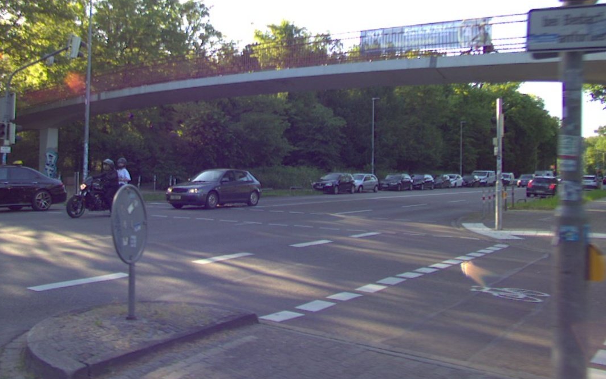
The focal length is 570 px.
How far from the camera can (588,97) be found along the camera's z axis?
74.0 metres

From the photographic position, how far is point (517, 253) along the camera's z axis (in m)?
11.6

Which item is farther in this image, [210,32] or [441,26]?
[210,32]

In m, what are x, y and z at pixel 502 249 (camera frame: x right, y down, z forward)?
(3.89, 1.12, 12.14)

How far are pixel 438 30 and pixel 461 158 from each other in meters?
61.5

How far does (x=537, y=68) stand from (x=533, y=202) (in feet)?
19.5

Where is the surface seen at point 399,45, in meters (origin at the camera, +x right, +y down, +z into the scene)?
(3.67, -5.41, 22.50)

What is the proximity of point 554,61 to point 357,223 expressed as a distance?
959 centimetres

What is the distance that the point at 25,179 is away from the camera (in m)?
16.9

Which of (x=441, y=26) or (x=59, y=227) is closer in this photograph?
(x=59, y=227)

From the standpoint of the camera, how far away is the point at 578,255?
11882 millimetres

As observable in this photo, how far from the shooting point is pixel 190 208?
17981 millimetres

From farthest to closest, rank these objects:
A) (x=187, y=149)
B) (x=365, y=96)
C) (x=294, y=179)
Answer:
(x=365, y=96) > (x=294, y=179) > (x=187, y=149)

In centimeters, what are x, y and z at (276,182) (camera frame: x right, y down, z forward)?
(-201, -51, 4213)

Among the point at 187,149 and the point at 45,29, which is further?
the point at 187,149

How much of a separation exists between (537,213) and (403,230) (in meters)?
7.00

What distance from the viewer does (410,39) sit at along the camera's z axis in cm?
2221

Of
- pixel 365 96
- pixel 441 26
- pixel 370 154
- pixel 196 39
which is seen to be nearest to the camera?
pixel 441 26

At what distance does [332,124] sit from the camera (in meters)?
51.2

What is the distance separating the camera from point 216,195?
19323mm

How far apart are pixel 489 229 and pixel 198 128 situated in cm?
2365

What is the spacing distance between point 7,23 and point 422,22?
57.3 feet

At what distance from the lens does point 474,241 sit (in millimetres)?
13250
